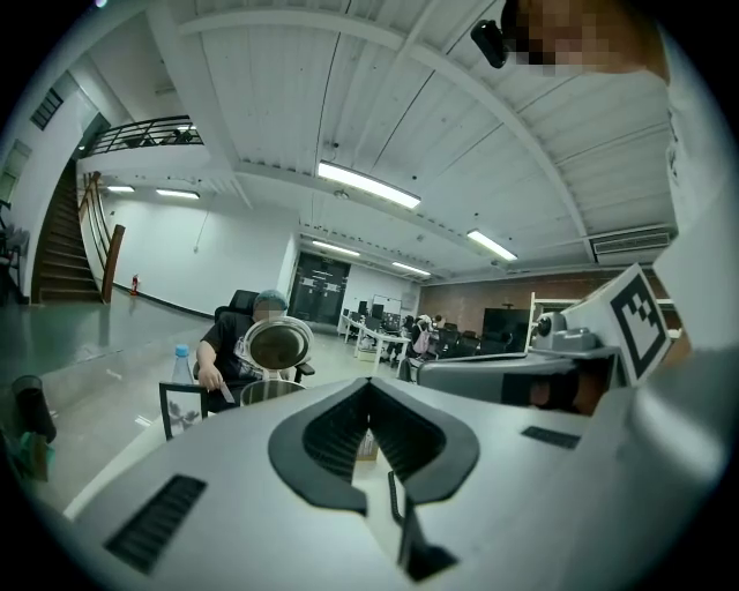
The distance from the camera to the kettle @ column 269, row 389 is 0.29 m.
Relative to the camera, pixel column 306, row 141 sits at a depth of 1.57 m.
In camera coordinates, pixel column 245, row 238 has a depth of 2.96 m.
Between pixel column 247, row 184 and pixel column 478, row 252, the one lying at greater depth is pixel column 478, row 252.
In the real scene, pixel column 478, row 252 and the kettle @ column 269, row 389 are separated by 3.95 m, point to point.
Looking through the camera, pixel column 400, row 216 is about 2.64 m away.
